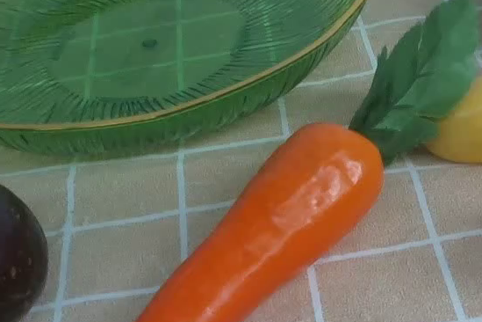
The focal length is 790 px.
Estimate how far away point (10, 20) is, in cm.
46.0
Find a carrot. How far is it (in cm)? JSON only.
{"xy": [311, 193], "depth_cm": 28.5}
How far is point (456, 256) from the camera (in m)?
0.293
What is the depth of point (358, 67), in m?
0.389
